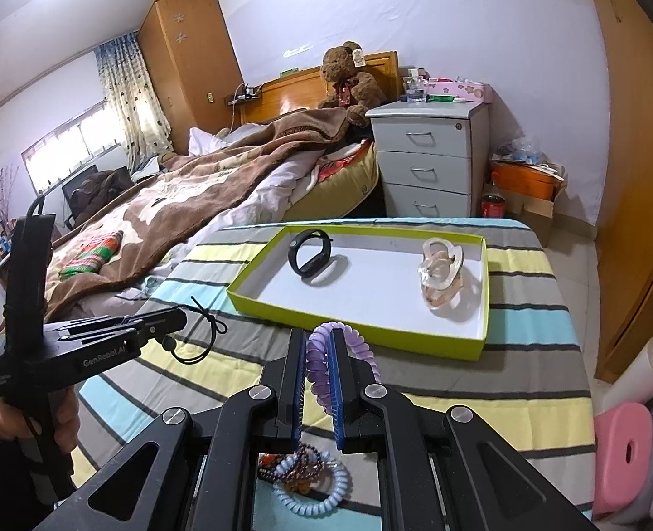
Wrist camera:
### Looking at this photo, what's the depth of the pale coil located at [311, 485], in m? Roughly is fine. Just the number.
0.16

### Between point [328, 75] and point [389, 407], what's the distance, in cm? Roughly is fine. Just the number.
134

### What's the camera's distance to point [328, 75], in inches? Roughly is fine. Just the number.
42

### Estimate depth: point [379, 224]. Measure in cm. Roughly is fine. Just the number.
42

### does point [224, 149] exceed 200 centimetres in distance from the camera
Nope

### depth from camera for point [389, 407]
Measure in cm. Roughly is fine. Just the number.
7

